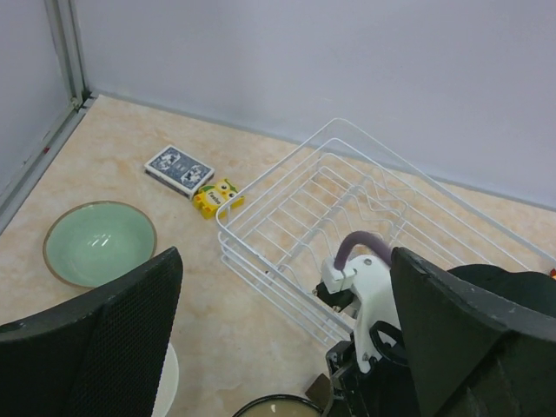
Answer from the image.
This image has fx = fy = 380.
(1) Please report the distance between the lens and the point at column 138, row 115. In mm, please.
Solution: 669
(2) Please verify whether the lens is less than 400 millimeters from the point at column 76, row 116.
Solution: No.
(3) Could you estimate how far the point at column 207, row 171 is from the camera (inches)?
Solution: 23.6
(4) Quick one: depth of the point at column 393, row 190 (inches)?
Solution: 27.9
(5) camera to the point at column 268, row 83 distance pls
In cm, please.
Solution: 65.9
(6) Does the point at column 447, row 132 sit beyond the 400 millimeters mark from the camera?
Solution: Yes.
